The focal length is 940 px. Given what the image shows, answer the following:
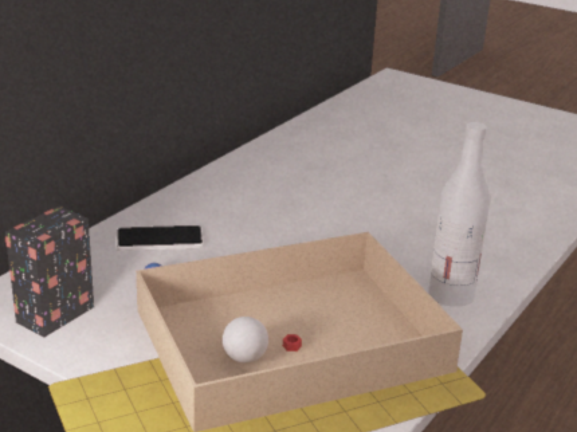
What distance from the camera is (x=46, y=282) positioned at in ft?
4.513

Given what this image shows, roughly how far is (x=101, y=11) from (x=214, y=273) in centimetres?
51.7

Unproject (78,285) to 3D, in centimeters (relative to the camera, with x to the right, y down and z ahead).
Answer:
(-32.2, 10.6, 143.7)

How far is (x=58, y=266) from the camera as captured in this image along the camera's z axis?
1.387 m

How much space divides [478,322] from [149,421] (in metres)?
0.554

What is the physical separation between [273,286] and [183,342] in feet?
0.697

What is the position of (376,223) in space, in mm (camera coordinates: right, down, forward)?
(165, 14, 1774)

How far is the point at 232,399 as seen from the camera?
123.9cm

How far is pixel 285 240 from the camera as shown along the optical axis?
1.702 m

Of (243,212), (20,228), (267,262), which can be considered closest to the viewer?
(20,228)

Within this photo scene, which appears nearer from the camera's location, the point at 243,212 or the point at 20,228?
the point at 20,228

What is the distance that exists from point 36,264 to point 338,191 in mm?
721

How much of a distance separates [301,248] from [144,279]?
264 mm

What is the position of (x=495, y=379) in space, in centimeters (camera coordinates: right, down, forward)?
(52.9, 41.6, 241.8)

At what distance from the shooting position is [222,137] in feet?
6.822

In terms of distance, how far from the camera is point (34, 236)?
135.4 cm

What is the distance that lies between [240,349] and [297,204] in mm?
543

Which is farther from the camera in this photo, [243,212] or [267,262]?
[243,212]

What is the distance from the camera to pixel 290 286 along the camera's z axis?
5.117ft

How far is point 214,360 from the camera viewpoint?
54.10 inches

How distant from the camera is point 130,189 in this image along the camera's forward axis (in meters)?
1.863

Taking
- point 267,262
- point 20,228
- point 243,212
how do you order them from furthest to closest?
point 243,212, point 267,262, point 20,228
